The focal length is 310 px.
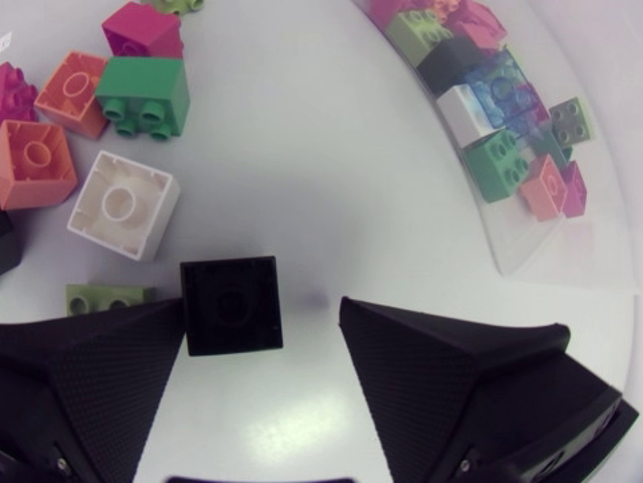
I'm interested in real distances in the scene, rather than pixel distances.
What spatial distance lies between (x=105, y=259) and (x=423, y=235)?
14.6 centimetres

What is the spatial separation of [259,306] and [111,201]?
0.210ft

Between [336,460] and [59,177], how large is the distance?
0.583 ft

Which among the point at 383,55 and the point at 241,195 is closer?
the point at 241,195

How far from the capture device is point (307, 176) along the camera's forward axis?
0.430 feet

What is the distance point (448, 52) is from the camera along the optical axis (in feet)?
0.41

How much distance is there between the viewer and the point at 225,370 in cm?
11.1

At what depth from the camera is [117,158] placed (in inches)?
3.34

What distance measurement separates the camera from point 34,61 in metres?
0.09

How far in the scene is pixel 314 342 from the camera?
0.12 m

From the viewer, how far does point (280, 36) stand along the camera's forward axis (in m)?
0.14

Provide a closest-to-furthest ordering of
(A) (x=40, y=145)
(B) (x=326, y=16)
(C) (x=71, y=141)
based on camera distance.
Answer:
(A) (x=40, y=145) < (C) (x=71, y=141) < (B) (x=326, y=16)

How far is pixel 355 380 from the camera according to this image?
0.13 m

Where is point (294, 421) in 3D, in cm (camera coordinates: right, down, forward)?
(-0.9, 7.9, 11.7)

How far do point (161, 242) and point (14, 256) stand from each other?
7.0cm

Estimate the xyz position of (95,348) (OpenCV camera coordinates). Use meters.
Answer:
(-0.045, 0.023, 0.047)

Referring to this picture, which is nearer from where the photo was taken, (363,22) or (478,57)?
(478,57)

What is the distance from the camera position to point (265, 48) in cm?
13.3

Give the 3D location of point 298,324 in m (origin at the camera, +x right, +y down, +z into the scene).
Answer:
(-0.009, 0.034, 0.122)

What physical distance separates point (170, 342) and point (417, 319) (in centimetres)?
7.6

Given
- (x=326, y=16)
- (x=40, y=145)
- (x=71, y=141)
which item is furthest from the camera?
(x=326, y=16)

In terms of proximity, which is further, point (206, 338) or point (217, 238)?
point (217, 238)

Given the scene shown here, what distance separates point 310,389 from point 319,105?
0.13 m
